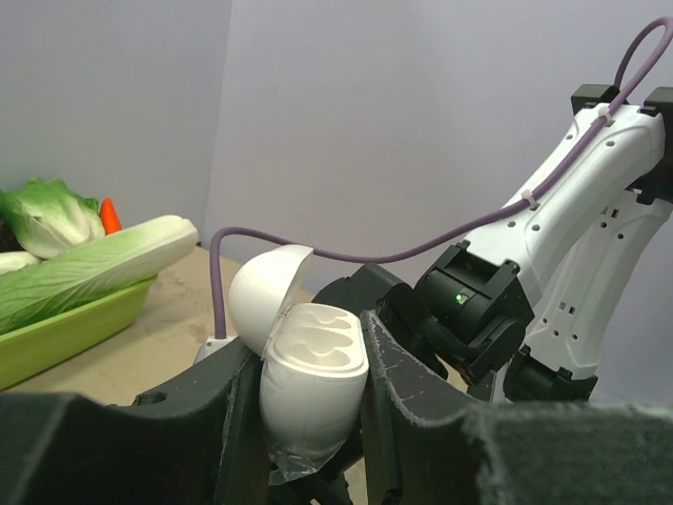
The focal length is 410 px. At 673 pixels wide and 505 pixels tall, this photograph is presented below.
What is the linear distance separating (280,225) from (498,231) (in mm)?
657

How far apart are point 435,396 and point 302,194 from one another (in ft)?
2.721

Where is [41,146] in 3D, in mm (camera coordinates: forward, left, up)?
(627, 467, 169)

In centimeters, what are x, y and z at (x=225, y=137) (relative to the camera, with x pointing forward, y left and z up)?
(94.4, 27.2, 27.4)

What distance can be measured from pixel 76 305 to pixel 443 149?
2.027 ft

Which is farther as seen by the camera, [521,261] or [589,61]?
[589,61]

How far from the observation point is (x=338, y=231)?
0.863 m

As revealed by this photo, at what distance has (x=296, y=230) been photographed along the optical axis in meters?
0.905

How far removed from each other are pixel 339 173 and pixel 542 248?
58.0 centimetres

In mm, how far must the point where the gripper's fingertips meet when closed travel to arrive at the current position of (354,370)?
52

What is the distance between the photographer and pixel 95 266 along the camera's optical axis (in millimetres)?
493

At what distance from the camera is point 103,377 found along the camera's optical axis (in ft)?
1.585

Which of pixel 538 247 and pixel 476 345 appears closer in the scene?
pixel 476 345

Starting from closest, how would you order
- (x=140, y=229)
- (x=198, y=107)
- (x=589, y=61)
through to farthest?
(x=140, y=229), (x=589, y=61), (x=198, y=107)

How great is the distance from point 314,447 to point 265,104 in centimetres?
88.4

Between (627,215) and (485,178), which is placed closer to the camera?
(627,215)

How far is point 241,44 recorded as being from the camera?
88.1 centimetres

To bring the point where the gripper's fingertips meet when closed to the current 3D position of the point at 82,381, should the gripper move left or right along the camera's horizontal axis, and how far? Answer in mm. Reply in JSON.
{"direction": "left", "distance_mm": 293}

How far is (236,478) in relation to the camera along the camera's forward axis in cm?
6.9

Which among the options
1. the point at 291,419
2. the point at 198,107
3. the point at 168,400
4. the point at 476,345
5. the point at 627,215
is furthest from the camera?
the point at 198,107

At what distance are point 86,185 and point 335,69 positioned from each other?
0.507 metres

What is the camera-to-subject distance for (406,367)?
93 millimetres

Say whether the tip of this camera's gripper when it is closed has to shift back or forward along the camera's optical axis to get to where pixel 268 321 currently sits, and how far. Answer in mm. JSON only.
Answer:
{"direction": "back", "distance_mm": 49}

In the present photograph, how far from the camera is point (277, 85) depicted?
863 millimetres

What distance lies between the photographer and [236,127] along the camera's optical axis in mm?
926

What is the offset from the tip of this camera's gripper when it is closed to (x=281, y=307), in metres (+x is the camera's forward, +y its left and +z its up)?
(-0.045, 0.007, 0.011)

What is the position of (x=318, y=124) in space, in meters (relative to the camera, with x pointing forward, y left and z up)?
(0.840, 0.051, 0.269)
